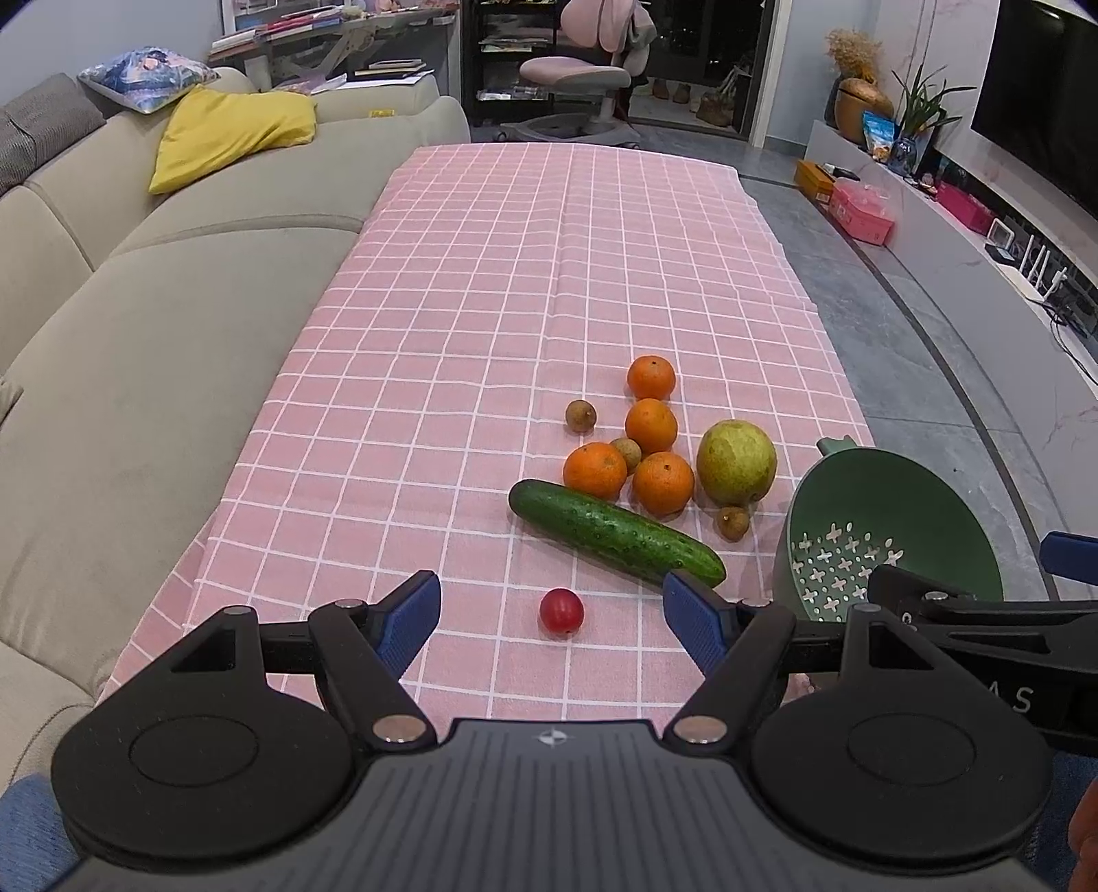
Verify: width of the cherry tomato > 1.3 cm?
(1) Yes
(2) No
Answer: (1)
Give me the depth of the cherry tomato.
(1) 8.7 cm
(2) 31.4 cm
(3) 16.5 cm
(4) 59.6 cm
Answer: (2)
